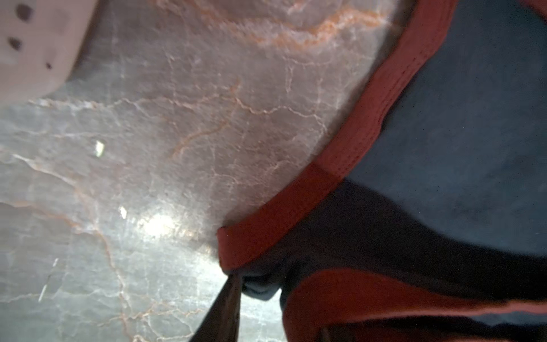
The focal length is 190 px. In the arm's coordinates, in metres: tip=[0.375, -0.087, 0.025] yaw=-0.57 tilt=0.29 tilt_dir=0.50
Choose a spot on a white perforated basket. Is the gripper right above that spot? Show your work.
White perforated basket: pixel (46, 44)
Where the gripper would land: (271, 277)
Error right in the image ≈ -0.086 m
Error up in the image ≈ 0.098 m
Image right, in the arm's axes = (cos(yaw), sin(yaw)) = (cos(-0.57), sin(-0.57)) = (0.842, -0.540)
Image up, in the arm's axes = (-sin(yaw), cos(yaw)) = (0.540, 0.842)
Move = error right × image right + error up × image up = -0.086 × (0.842, -0.540) + 0.098 × (0.540, 0.842) = (-0.019, 0.129) m
Target = tip + move = (0.375, -0.087) + (-0.019, 0.129) = (0.356, 0.042) m
Distance to move = √((-0.019)² + 0.129²) = 0.130 m
Lined up (within 0.02 m)? 0.130 ≥ 0.02, so no
